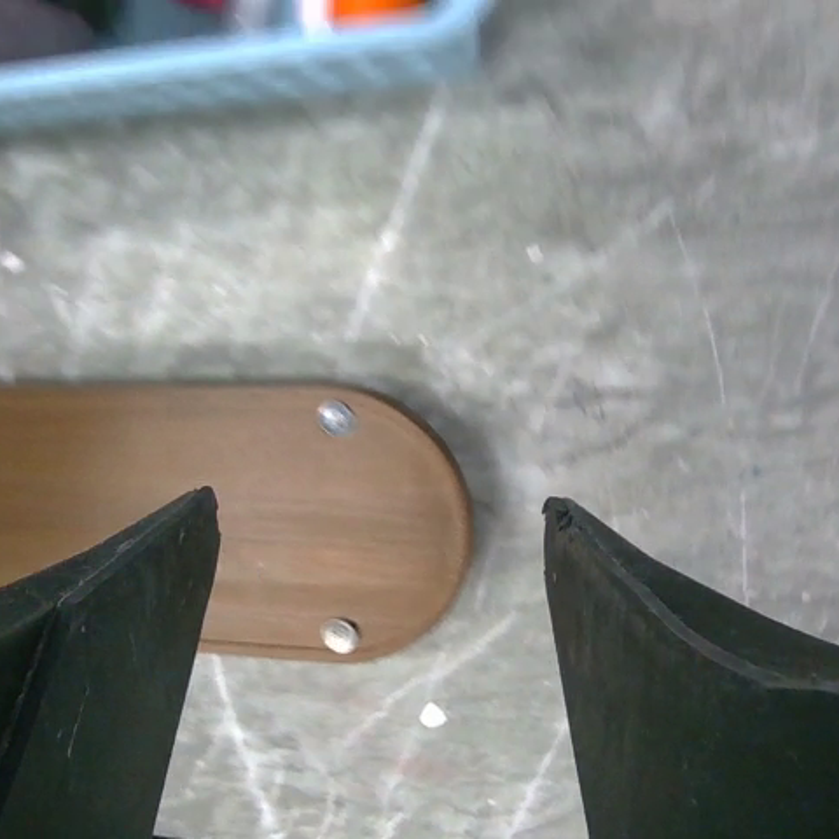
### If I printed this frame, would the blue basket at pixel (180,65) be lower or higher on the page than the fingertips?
Higher.

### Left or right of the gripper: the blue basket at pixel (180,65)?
Left.

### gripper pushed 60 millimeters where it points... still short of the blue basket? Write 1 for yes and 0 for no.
1

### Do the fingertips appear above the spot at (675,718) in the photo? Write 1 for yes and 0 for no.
1.

